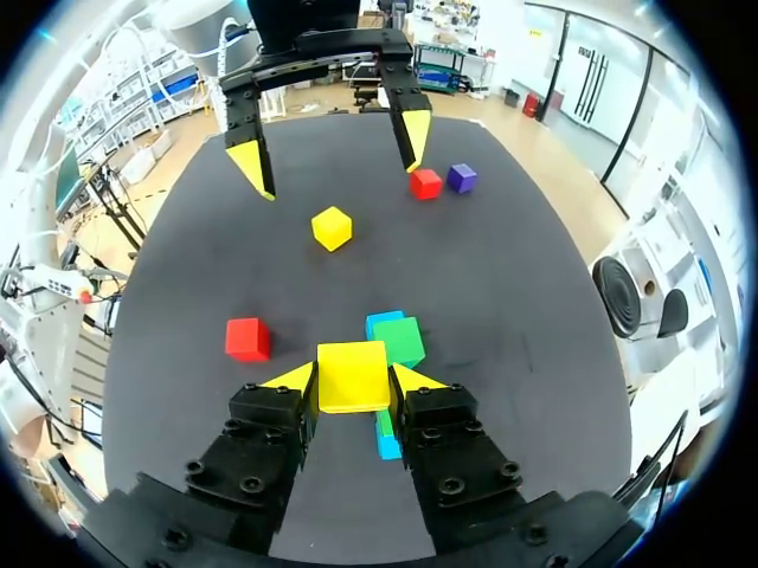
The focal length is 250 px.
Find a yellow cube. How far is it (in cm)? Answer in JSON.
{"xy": [333, 225], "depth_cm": 25.2}
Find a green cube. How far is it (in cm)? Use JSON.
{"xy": [400, 334], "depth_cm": 16.0}
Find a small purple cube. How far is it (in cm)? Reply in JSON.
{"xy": [462, 178], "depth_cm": 30.9}
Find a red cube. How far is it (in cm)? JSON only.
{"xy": [424, 182], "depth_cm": 29.6}
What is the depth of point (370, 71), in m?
2.558
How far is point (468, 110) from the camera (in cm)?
254.9
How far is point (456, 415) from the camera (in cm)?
6.4
